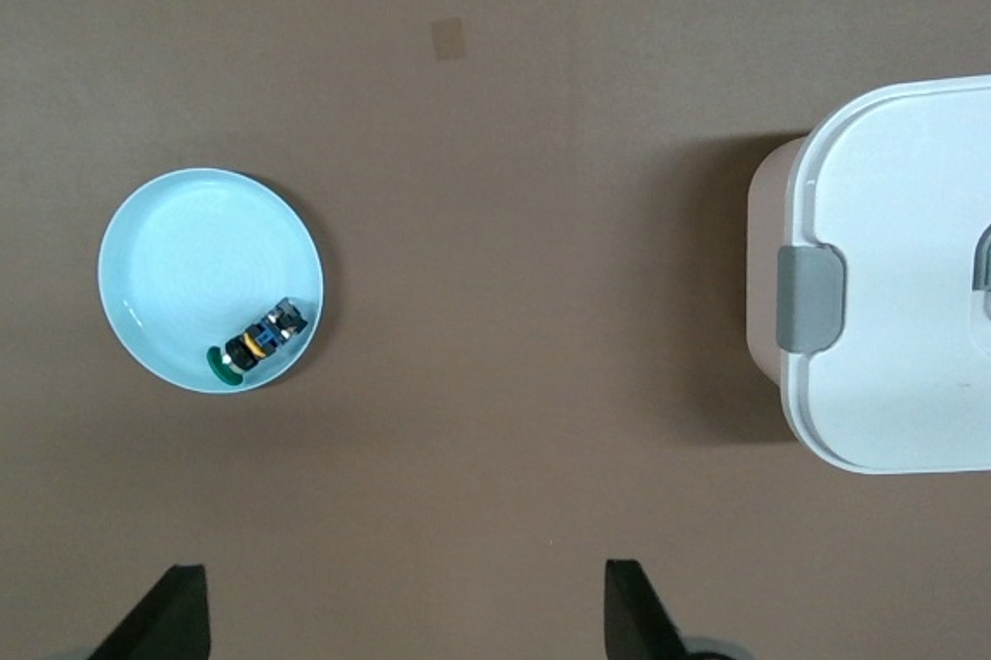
For 'the gripper does not have the green-capped switch on its ___ side' to be accurate in the camera view, which word goes in the blank, right or left?
Answer:
right
Rotating the image by a half turn, which half holds the box at [892, 297], right or left?
Answer:
left
Is the left half of the image free of the green-capped switch?
Answer:
no
